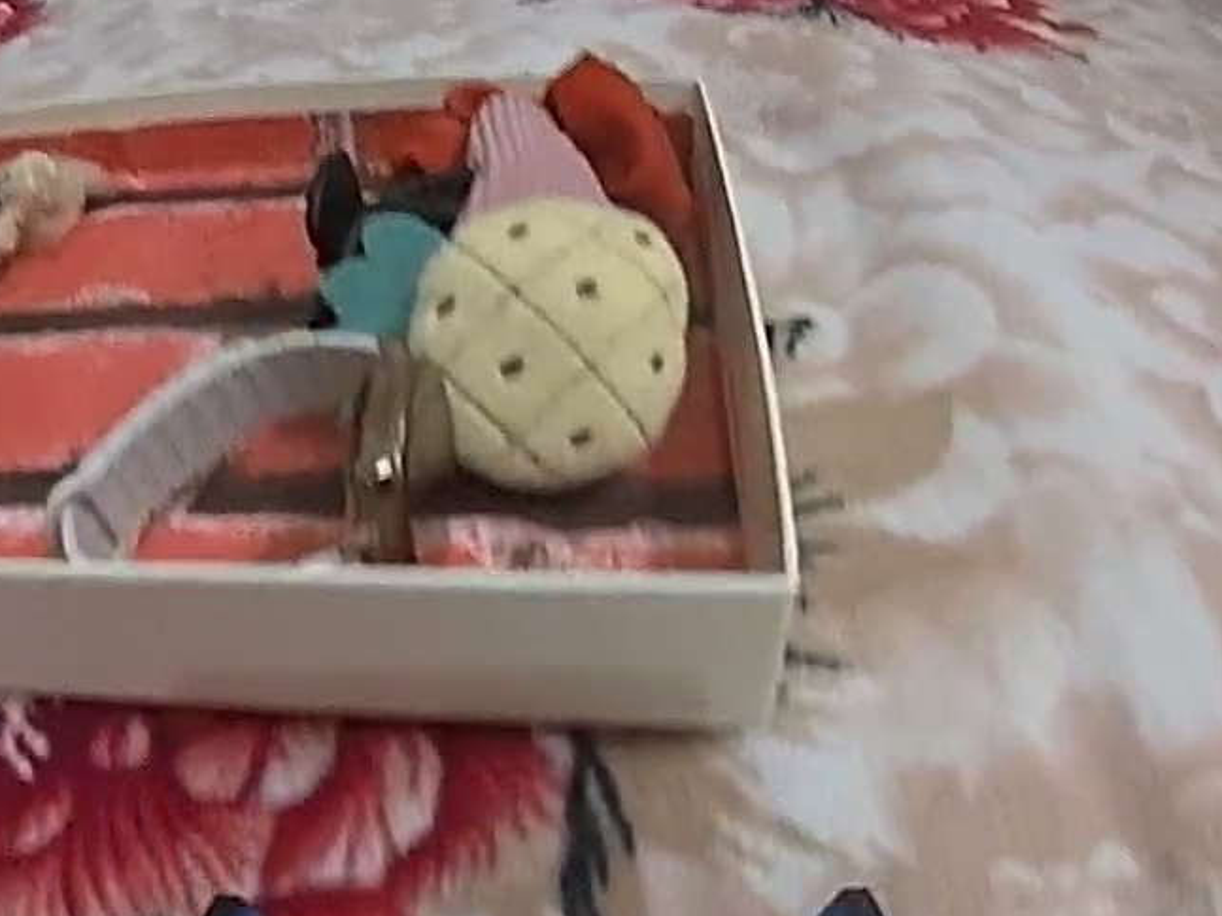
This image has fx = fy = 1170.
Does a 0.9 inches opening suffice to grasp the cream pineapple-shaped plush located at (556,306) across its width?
no

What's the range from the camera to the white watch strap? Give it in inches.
8.8 inches

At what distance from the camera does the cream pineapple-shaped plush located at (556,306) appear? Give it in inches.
8.7 inches

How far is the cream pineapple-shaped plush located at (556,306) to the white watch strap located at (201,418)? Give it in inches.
2.9 inches

